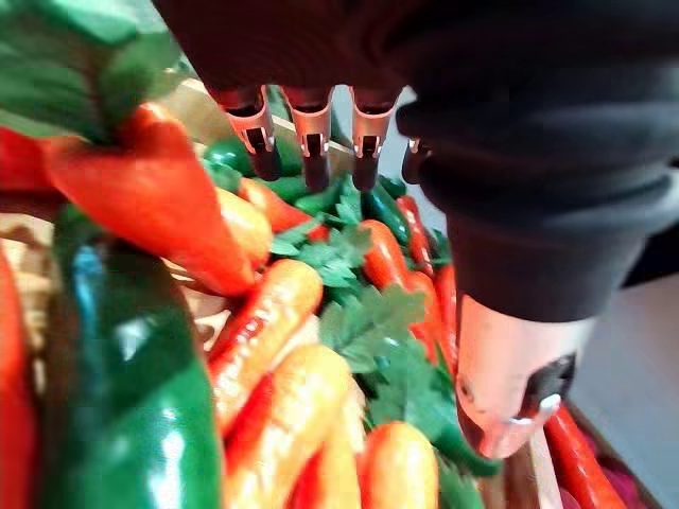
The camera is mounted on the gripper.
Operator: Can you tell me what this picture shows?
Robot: A black robot hand with metallic fingertips reaches over a colourful display of red, orange and green vegetables with some leafy greenery.
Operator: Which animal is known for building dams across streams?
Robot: The beaver.
Operator: How far does the dark cucumber at pixel [128, 393] lie from the point of view of this shot?
Robot: 4.0in
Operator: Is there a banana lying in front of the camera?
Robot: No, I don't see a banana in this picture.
Operator: From where this photo was taken, how far away is the surface at [4, 130]?
Robot: 5.5in
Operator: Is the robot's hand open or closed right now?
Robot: It looks open.
Operator: Could you estimate how far the surface at [58, 107] is from the camera?
Robot: 3.9in
Operator: Judging by depth only, is the surface at [97, 110] nearer to the viewer than the surface at [499, 211]? Write 1 for yes and 0 for no.
Robot: 0
